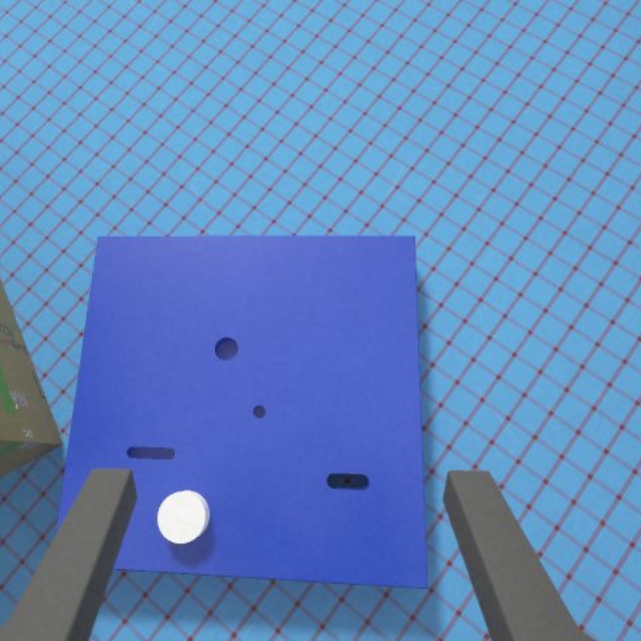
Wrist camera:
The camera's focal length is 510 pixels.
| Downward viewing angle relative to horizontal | 74 degrees |
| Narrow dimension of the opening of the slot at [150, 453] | 0.4 cm |
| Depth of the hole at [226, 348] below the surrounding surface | 0.6 cm |
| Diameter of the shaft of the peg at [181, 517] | 1.7 cm |
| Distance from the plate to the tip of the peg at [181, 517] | 0.7 cm |
